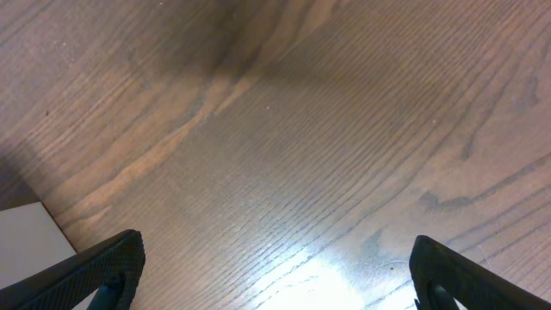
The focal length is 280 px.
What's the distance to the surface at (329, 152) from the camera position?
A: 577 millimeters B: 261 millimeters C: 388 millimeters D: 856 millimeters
B
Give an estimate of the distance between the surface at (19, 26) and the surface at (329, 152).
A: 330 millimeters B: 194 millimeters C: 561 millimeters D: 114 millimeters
A
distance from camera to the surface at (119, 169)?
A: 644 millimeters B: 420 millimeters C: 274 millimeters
C
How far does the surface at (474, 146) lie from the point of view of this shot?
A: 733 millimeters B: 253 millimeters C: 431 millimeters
B
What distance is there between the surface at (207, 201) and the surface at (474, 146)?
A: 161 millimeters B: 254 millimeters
B
